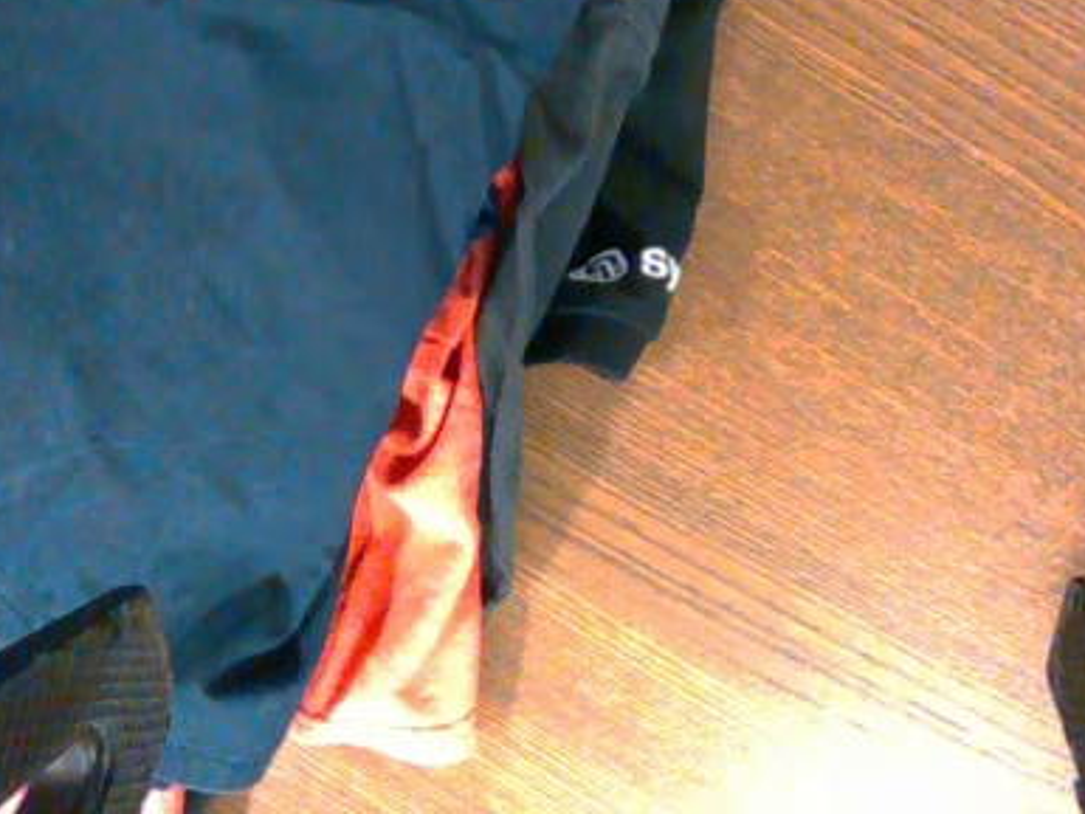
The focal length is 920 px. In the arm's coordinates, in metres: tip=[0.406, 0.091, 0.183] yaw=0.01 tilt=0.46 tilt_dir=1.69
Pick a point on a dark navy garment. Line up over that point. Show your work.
Dark navy garment: at (142, 38)
Where the gripper would land: (645, 420)
Offset right in the image: about -0.124 m
Offset up in the image: about 0.100 m
Image right, in the arm's axes = (cos(yaw), sin(yaw)) = (cos(0.01), sin(0.01)) = (1.000, 0.010)
Image up, in the arm's axes = (-sin(yaw), cos(yaw)) = (-0.010, 1.000)
Move = offset right * image right + offset up * image up = -0.124 * (1.000, 0.010) + 0.100 * (-0.010, 1.000) = (-0.125, 0.099) m
Goal = tip + move = (0.406, 0.091) + (-0.125, 0.099) = (0.281, 0.190) m
Distance to move = sqrt((-0.125)^2 + 0.099^2) = 0.159 m
Lined up already (within 0.02 m)? 0.159 >= 0.02, so no
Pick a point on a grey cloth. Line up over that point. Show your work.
Grey cloth: at (579, 99)
Where the gripper would land: (645, 420)
Offset right in the image: about -0.018 m
Offset up in the image: about 0.091 m
Image right, in the arm's axes = (cos(yaw), sin(yaw)) = (cos(0.01), sin(0.01)) = (1.000, 0.010)
Image up, in the arm's axes = (-sin(yaw), cos(yaw)) = (-0.010, 1.000)
Move = offset right * image right + offset up * image up = -0.018 * (1.000, 0.010) + 0.091 * (-0.010, 1.000) = (-0.019, 0.091) m
Goal = tip + move = (0.406, 0.091) + (-0.019, 0.091) = (0.387, 0.182) m
Distance to move = sqrt((-0.019)^2 + 0.091^2) = 0.093 m
Lined up already (within 0.02 m)? 0.093 >= 0.02, so no
